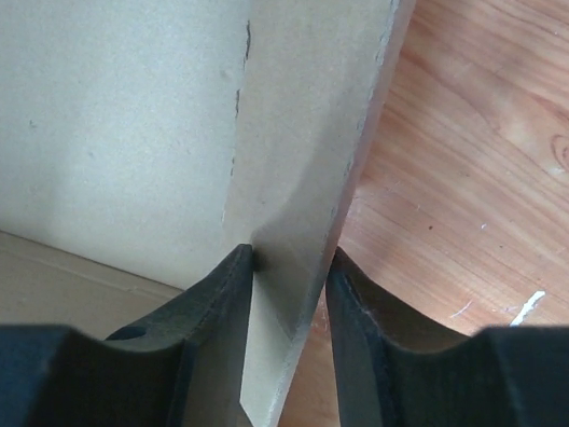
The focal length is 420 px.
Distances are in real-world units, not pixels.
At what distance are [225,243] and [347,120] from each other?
3.98 inches

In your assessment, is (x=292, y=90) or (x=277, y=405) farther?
(x=277, y=405)

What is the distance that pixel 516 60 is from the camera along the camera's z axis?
136mm

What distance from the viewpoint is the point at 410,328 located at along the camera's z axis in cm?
7.8

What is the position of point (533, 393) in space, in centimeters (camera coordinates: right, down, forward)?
(1.9, 1.3, 3.1)

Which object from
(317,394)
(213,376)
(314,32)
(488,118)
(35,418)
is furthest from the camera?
(317,394)

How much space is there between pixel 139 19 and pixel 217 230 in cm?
9.3

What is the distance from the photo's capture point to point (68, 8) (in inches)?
6.33

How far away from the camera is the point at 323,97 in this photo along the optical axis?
4.34 inches

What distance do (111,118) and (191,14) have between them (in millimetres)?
59

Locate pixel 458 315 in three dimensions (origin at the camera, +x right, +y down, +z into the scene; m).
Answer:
(0.080, 0.047, 0.191)

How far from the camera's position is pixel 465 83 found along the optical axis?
143 millimetres

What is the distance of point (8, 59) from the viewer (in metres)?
0.18

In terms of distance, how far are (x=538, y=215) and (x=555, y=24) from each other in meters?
0.07

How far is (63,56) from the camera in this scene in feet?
0.56

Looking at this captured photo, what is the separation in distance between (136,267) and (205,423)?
16.0 cm

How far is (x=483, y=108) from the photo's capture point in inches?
5.72

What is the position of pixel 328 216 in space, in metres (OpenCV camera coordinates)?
(0.012, 0.001, 0.115)

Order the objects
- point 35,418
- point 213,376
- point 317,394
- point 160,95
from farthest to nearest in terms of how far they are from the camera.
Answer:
1. point 317,394
2. point 160,95
3. point 213,376
4. point 35,418

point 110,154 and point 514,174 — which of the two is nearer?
point 514,174

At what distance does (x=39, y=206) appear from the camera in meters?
0.22

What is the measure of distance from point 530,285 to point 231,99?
14.6 cm

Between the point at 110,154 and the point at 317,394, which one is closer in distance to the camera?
the point at 110,154
